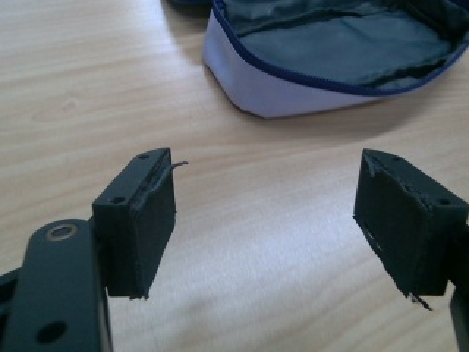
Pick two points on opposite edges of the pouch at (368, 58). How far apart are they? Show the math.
Actual size ≈ 18.3 cm
Opposite edges: (204, 58), (458, 58)
Size in the image = 458 − 204 = 254 px
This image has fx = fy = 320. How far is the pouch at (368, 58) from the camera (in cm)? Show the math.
Depth = focal length × actual size / size in the image = 320 × 18.3 / 254 = 23.1 cm
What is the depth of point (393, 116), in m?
0.23
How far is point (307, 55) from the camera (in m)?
0.25
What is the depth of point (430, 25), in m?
0.28
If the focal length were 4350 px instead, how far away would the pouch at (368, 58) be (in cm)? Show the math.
Depth = focal length × actual size / size in the image = 4350 × 18.3 / 254 = 313.4 cm
